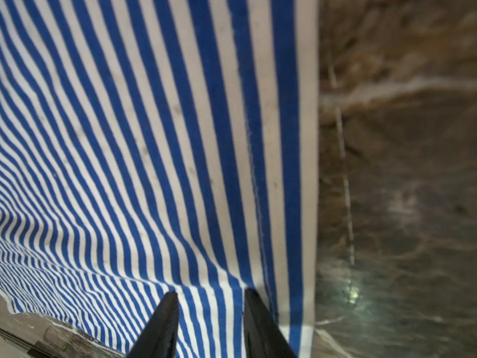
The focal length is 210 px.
For the fingers to point straight at the striped cloth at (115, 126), how much horizontal and vertical travel is needed?
Answer: 0.036 meters to the left and 0.071 meters up to line up with the striped cloth.
Distance of the striped cloth from the lens?
Answer: Its depth is about 0.078 meters.
